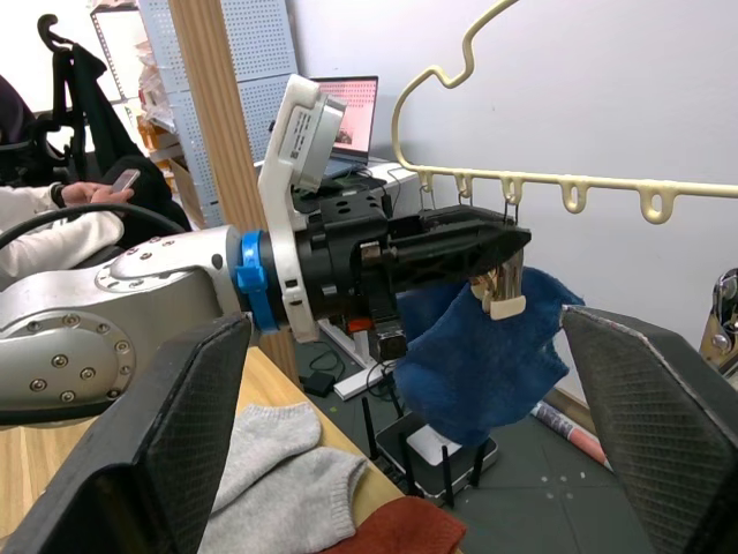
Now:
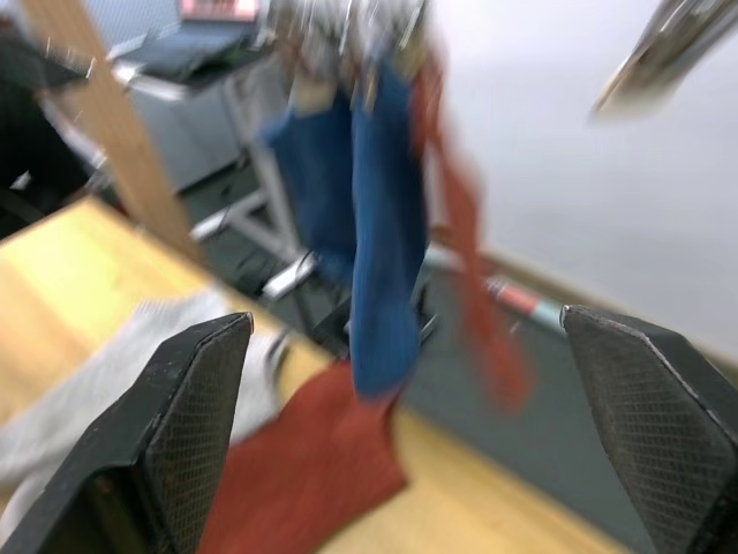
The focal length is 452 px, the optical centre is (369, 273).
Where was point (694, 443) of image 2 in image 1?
on the gripper
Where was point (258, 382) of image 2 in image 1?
[341, 497]
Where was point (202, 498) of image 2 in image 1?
on the gripper
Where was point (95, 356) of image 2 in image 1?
hidden
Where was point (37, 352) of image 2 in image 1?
hidden
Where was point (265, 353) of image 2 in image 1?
[350, 471]
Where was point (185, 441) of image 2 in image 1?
on the gripper
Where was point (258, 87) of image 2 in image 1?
hidden
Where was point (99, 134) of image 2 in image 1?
hidden
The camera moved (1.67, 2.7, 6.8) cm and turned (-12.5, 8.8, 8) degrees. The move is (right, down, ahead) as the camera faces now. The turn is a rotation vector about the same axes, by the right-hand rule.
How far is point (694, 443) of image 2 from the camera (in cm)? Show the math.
Same point in image 1: it moves with the camera, so can't triangulate
Estimated depth ≈ 6.3 cm
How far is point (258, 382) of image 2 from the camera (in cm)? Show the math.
Same point in image 1: (341, 497)
Lens distortion: small
Without the rotation = (341, 497) rotated by (12.5, -8.8, -8) degrees = (298, 393)
Shift in x = 298 - 258 = 40 px
Pixels from centre = 298 - 369 = -71 px
Depth = (focal length * move right - pixels from centre * move ahead) / shift = (452 * 1.67 - (-71) * 6.8) / 40 = (754.84 - (-482.8)) / 40 = 1237.64 / 40 = 30.9 cm
